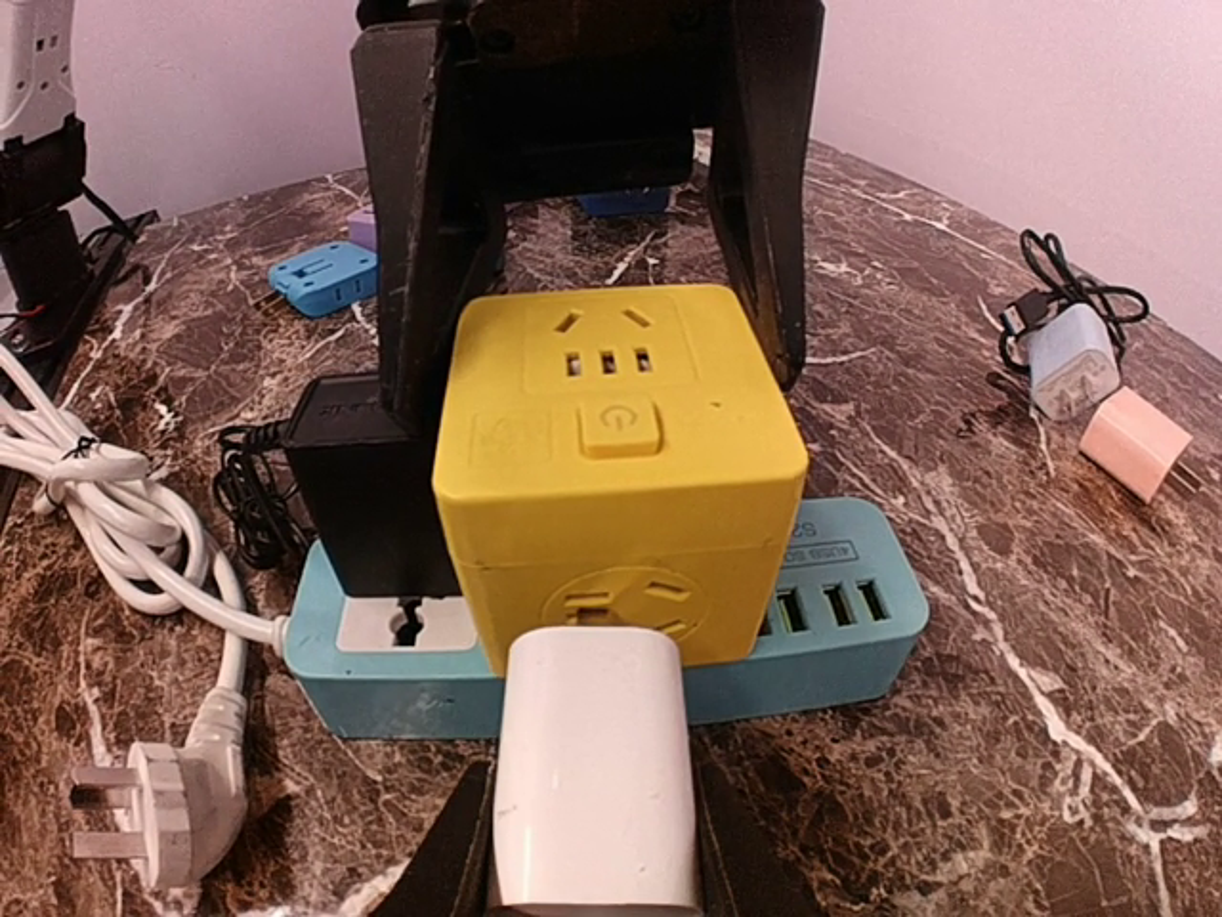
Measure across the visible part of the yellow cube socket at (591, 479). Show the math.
Real span ≈ 5.6 cm
Endpoints: (434, 487), (804, 469)
Span in pixels = √((804 - 434)² + (487 - 469)²) = 370 px
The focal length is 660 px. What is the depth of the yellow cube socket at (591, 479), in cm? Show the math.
Distance = focal length × real span / span in pixels = 660 × 5.6 / 370 = 10.0 cm
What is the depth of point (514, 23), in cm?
11.2
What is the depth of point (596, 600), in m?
0.110
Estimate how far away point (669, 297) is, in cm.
13.2
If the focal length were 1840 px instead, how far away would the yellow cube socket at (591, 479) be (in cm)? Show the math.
Distance = focal length × real span / span in pixels = 1840 × 5.6 / 370 = 27.8 cm
